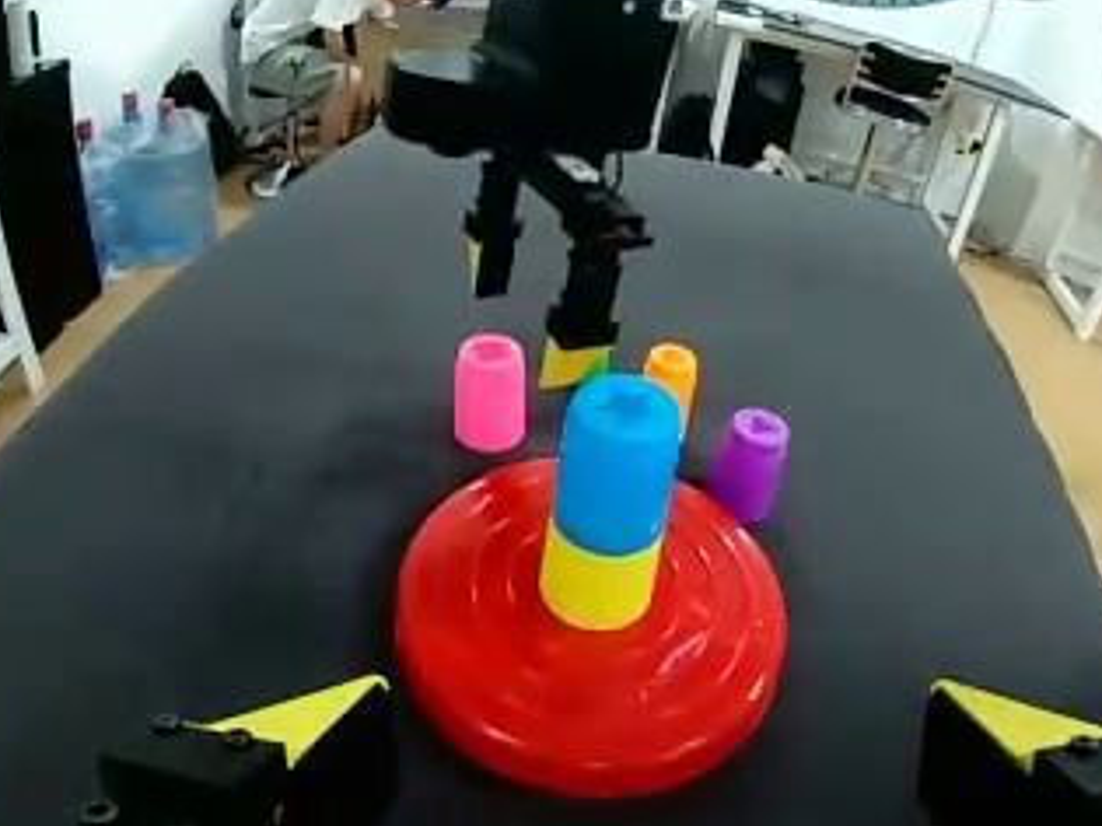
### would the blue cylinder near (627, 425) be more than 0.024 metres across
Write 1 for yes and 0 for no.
1

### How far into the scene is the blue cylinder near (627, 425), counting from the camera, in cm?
Maybe 24.2 centimetres.

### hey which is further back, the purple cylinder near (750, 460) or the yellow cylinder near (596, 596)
The purple cylinder is farther.

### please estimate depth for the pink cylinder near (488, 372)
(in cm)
The pink cylinder near (488, 372) sits about 37.6 centimetres away.

